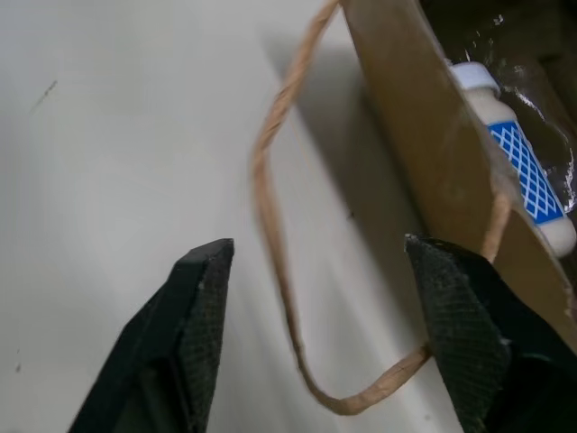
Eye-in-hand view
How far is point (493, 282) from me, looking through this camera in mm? 69 mm
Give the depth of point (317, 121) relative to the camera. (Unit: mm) 197 mm
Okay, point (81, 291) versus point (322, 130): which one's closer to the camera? Point (81, 291)
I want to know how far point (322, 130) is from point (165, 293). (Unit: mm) 148 mm
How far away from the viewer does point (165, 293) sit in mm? 69 mm
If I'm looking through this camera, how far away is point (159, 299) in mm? 68 mm
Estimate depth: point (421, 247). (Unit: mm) 92 mm
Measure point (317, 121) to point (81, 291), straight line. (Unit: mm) 140 mm
